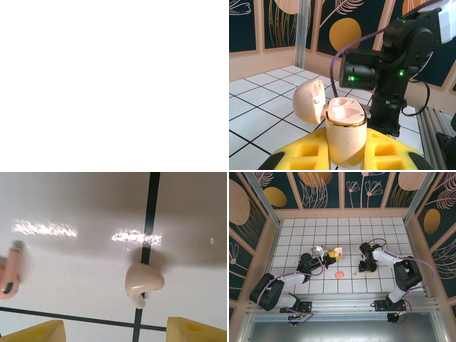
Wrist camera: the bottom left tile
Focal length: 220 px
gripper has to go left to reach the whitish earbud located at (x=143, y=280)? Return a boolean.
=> false
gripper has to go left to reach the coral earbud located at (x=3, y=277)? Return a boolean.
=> true
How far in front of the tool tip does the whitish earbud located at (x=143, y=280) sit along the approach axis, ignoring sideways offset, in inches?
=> roughly 0.9 inches
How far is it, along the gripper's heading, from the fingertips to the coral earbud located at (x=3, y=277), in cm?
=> roughly 3.0 centimeters
